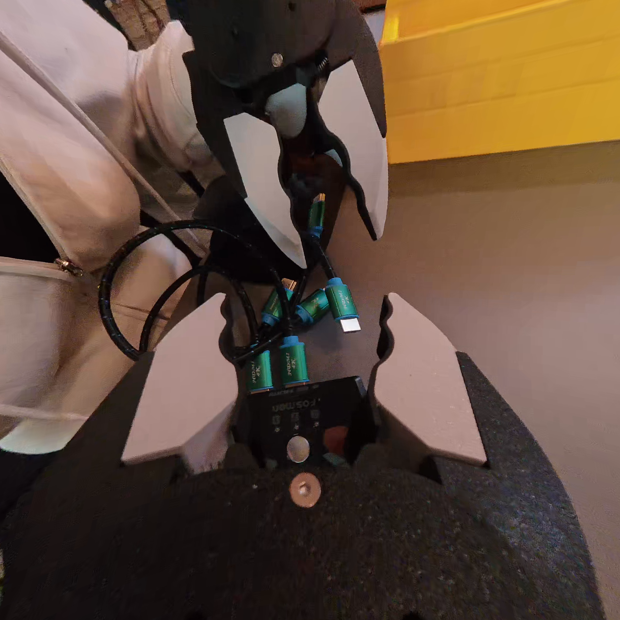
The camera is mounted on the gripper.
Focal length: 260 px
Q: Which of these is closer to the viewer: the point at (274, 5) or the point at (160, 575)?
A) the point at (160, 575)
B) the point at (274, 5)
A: A) the point at (160, 575)
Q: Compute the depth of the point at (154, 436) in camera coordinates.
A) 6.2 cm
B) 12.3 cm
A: A) 6.2 cm
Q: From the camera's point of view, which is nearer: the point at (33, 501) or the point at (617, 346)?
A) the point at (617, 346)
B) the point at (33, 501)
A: A) the point at (617, 346)
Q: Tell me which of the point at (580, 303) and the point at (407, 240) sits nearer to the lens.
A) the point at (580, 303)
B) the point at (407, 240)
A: A) the point at (580, 303)
